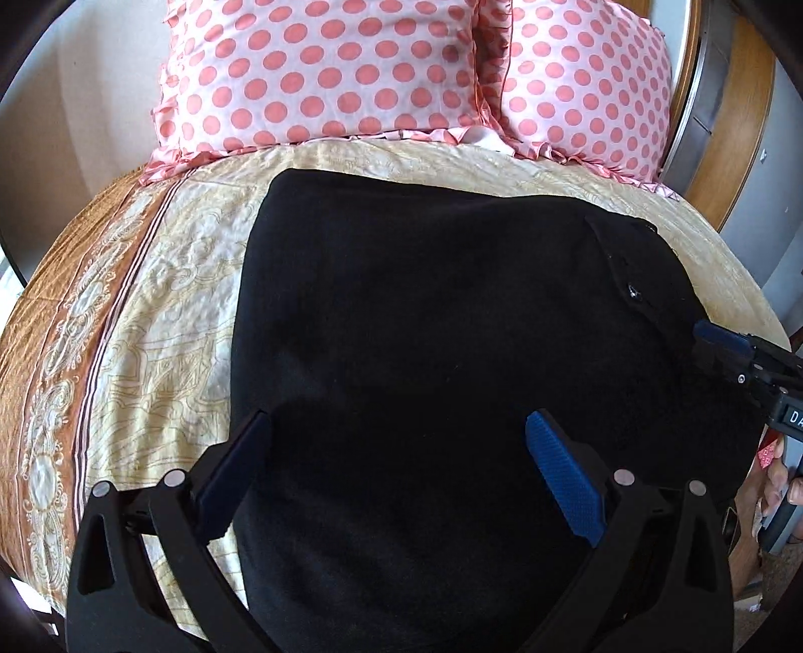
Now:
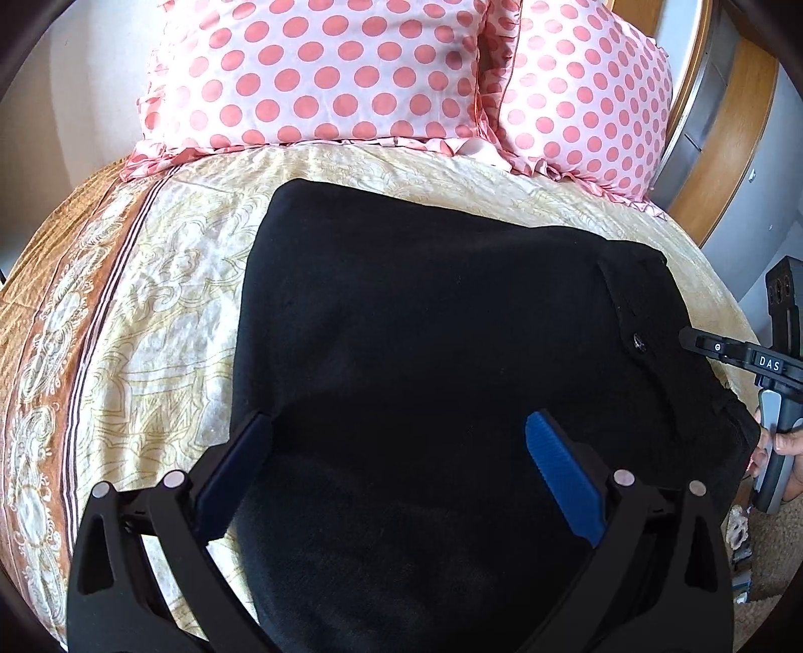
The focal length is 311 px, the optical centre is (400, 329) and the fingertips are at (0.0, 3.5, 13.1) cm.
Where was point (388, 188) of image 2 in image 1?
[392, 174]
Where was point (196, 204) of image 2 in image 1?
[212, 198]
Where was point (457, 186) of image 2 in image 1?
[460, 170]
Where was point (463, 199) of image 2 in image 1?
[465, 181]
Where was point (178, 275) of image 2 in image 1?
[195, 258]
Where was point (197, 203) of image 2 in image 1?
[213, 198]
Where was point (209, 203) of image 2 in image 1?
[224, 197]
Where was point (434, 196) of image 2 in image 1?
[437, 180]
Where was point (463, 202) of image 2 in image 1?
[465, 184]
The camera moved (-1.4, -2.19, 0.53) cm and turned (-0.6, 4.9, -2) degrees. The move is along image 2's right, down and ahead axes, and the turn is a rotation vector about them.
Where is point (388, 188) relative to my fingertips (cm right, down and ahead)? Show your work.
Match in image 1: (392, 174)
Lens distortion: too large to triangulate
Depth by eye ≈ 25.4 cm
Right of the camera ≈ -1.1 cm
Down from the camera ≈ -12.5 cm
From the fingertips = (right, down, depth) − fingertips = (-1.1, -12.5, 25.4) − (0.0, 3.5, 13.1) = (-1.1, -16.0, 12.3) cm
Between the fingers? no
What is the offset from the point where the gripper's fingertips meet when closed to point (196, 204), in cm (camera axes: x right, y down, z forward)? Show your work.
Match in image 1: (212, 198)
Lens distortion: too large to triangulate
Depth by eye ≈ 20.7 cm
Right of the camera ≈ -17.4 cm
Down from the camera ≈ -10.7 cm
From the fingertips = (right, down, depth) − fingertips = (-17.4, -10.7, 20.7) − (0.0, 3.5, 13.1) = (-17.4, -14.2, 7.6) cm
Between the fingers? no
